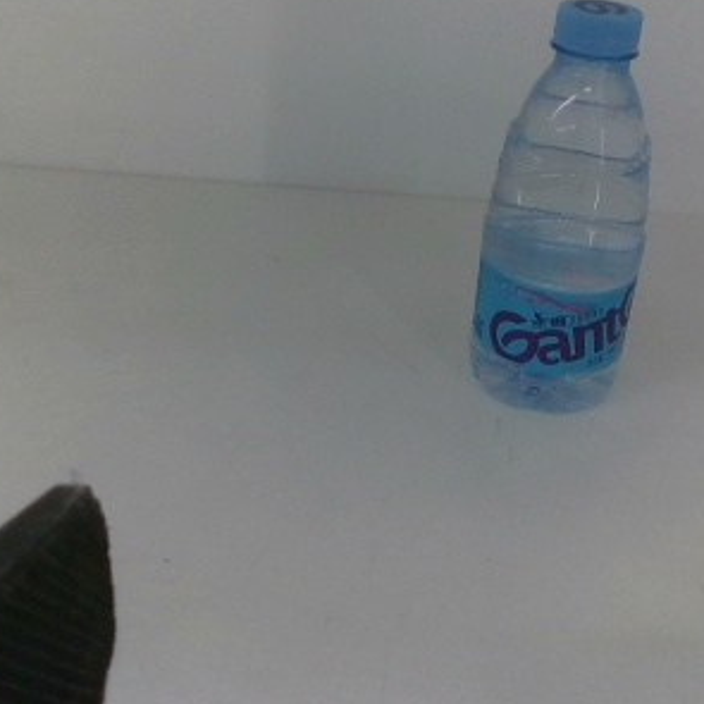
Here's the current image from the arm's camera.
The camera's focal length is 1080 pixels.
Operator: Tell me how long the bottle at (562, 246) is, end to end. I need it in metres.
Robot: 0.161
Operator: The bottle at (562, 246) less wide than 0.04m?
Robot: no
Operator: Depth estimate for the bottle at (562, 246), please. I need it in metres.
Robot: 0.411
